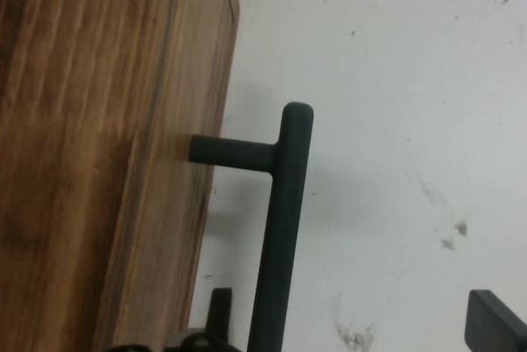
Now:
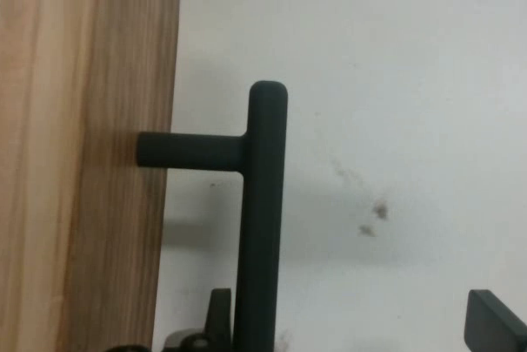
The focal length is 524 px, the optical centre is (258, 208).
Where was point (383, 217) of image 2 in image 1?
[464, 234]
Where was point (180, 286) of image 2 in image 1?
hidden
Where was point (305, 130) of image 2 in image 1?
[399, 153]
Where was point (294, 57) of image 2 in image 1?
[392, 91]
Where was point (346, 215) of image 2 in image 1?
[430, 229]
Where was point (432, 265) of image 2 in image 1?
[504, 279]
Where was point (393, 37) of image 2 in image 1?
[480, 80]
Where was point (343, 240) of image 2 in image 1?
[427, 250]
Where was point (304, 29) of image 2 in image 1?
[403, 67]
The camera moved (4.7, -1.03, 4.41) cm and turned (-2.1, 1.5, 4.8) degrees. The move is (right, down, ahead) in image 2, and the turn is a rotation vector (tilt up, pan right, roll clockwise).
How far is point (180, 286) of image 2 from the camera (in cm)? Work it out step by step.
Same point in image 1: hidden, so can't triangulate
Estimated depth ≈ 26.1 cm
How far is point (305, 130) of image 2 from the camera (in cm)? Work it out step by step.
Same point in image 1: (399, 153)
Lens distortion: small
With the camera's turn undone = (399, 153) rotated by (2.1, -1.5, -4.8) degrees = (379, 123)
Disparity in x = 379 − 305 = 74 px
Pixels from centre = 379 − 258 = 121 px
Depth = (focal length × move right − pixels from centre × move ahead) ÷ disparity = (524 × 4.7 − 121 × 4.41) ÷ 74 = (2462.8 − 533.61) ÷ 74 = 1929.19 ÷ 74 = 26.1 cm
